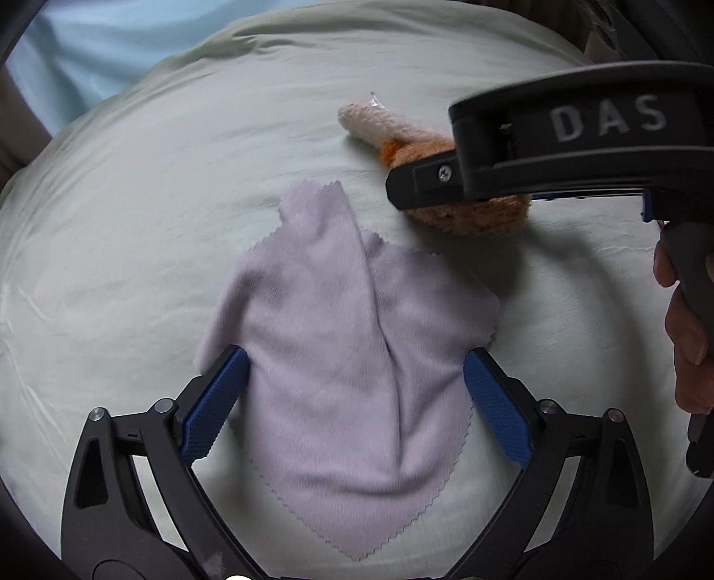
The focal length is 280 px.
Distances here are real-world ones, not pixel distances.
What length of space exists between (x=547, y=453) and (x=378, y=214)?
12.1 cm

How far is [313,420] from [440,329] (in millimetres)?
61

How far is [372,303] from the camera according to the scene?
11.0 centimetres

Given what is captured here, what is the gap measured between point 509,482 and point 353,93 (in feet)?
0.90

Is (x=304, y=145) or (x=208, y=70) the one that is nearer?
(x=304, y=145)

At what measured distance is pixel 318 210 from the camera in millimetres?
133

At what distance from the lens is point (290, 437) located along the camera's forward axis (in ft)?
0.29

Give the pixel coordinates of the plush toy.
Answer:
[473,214]

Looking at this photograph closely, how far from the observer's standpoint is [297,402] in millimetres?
95

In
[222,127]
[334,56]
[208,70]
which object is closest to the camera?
[222,127]

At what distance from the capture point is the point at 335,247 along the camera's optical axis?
4.83 inches

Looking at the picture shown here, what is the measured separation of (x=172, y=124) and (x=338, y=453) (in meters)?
0.31

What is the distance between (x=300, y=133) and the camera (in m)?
0.17

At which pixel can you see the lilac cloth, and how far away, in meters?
(348, 357), 0.102 meters

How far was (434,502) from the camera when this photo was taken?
0.08 metres

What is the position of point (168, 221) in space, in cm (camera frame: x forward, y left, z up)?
(13.9, 11.5, 3.6)

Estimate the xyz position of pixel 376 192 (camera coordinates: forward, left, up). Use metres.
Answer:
(0.138, -0.012, 0.046)

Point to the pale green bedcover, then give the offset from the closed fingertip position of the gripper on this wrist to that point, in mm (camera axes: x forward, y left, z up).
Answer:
(134, 250), offset (1, 140, 53)

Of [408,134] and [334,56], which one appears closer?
[408,134]

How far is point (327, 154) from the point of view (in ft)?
0.51
